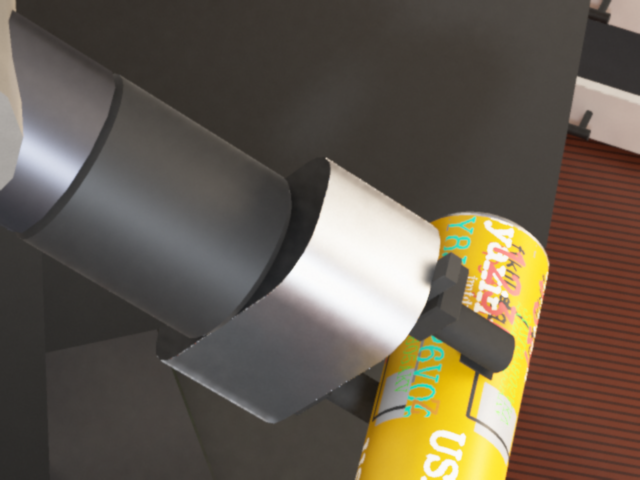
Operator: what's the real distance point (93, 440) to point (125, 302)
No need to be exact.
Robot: about 0.1 m
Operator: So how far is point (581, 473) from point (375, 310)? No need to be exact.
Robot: about 1.4 m
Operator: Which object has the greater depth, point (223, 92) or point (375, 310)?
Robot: point (223, 92)
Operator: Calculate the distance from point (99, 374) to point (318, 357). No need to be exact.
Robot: about 0.4 m
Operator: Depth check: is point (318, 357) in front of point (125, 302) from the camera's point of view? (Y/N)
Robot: Y
